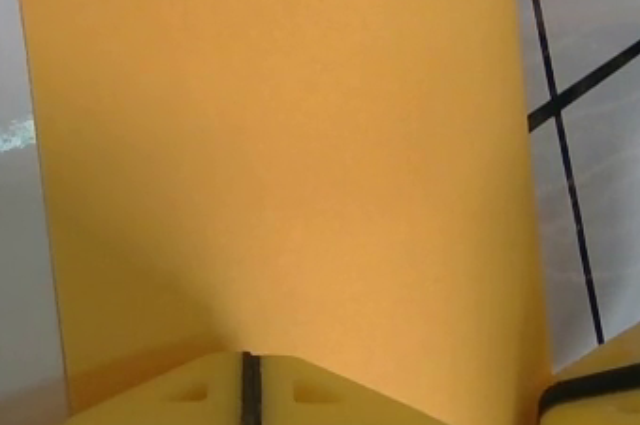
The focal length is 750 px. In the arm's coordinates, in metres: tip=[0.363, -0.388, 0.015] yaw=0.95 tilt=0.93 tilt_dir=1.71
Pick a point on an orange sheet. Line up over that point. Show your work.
Orange sheet: pixel (272, 19)
Where the gripper would land: (214, 384)
Offset right in the image: about 0.006 m
Offset up in the image: about 0.050 m
Image right, in the arm's axes = (cos(yaw), sin(yaw)) = (cos(0.95), sin(0.95)) = (0.582, 0.813)
Image up, in the arm's axes = (-sin(yaw), cos(yaw)) = (-0.813, 0.582)
Move = offset right * image right + offset up * image up = 0.006 * (0.582, 0.813) + 0.050 * (-0.813, 0.582) = (-0.037, 0.034) m
Goal = tip + move = (0.363, -0.388) + (-0.037, 0.034) = (0.326, -0.354) m
Distance to move = sqrt((-0.037)^2 + 0.034^2) = 0.050 m
Lined up already (within 0.02 m)? 0.050 >= 0.02, so no
